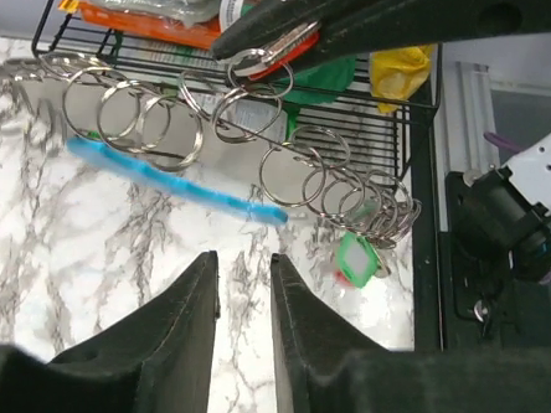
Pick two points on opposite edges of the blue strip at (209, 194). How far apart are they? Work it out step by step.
Actual size ≈ 31.1 cm
Edges: (67, 143), (286, 222)
Size in the image = √((286 - 67)² + (222 - 143)²) = 233 px
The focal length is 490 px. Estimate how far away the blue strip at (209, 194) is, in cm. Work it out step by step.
Depth = focal length · actual size / size in the image = 490 · 31.1 / 233 = 65.4 cm
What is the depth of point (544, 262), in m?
0.586
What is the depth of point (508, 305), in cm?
56.6
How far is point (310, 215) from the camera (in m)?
0.619
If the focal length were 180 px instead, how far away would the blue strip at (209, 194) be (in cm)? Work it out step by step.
Depth = focal length · actual size / size in the image = 180 · 31.1 / 233 = 24.0 cm
